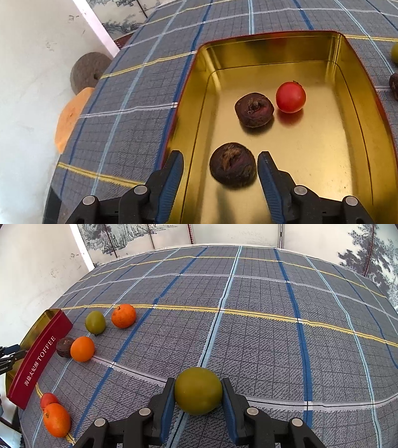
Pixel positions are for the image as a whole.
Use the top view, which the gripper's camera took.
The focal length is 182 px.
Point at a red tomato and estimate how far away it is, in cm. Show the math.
Position in the image: (290, 97)
Opposite edges: (287, 82), (294, 113)
Size in pixels = sqrt((294 - 287)^2 + (113 - 82)^2) = 32 px
Actual size ≈ 3.1 cm
Depth = focal length * actual size / size in pixels = 182 * 3.1 / 32 = 17.6 cm
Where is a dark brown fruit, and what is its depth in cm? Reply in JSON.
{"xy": [232, 166], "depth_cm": 13.9}
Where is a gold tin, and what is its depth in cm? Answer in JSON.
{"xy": [363, 120], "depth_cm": 13.5}
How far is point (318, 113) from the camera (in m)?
0.170
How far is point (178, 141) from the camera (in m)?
0.156
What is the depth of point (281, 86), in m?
0.171
